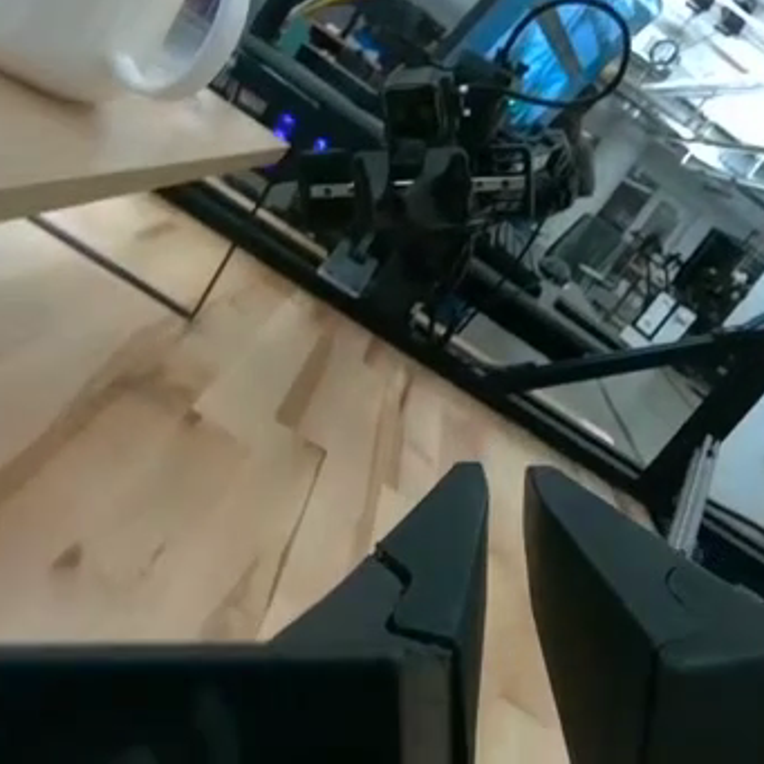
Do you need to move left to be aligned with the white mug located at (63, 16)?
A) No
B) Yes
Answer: B)
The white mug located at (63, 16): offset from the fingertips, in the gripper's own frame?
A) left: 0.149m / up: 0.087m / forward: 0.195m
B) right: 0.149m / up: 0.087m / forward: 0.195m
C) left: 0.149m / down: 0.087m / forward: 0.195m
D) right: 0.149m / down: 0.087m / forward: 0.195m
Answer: A)
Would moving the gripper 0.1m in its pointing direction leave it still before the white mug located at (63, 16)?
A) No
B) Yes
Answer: B)
